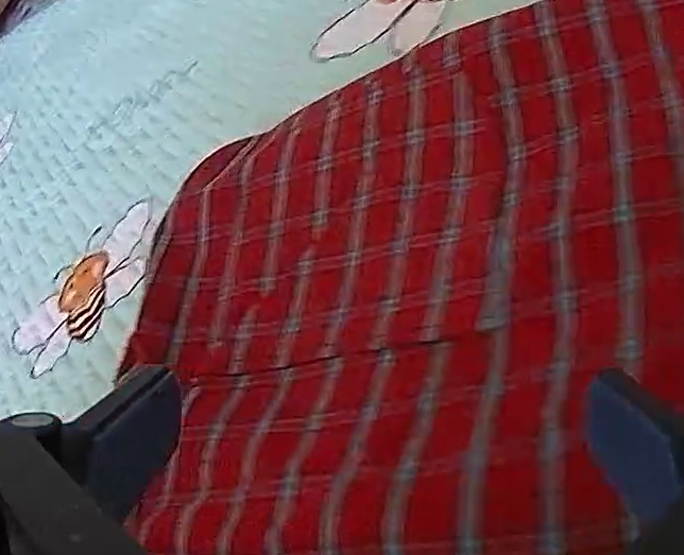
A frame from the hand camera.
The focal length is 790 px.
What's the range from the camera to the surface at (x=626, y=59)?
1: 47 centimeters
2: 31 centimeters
2
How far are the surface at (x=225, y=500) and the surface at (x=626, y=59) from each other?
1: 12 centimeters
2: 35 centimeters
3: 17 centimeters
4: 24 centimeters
4
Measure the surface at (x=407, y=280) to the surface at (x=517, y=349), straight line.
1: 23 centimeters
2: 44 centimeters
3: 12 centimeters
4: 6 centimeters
4
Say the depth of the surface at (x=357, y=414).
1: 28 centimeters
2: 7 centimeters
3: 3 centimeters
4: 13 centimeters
1
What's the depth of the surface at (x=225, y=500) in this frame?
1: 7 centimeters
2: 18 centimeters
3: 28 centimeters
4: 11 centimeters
3
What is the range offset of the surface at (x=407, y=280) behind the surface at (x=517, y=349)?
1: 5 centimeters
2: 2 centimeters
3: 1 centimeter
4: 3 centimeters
1
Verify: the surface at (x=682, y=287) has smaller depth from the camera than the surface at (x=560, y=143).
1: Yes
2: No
1
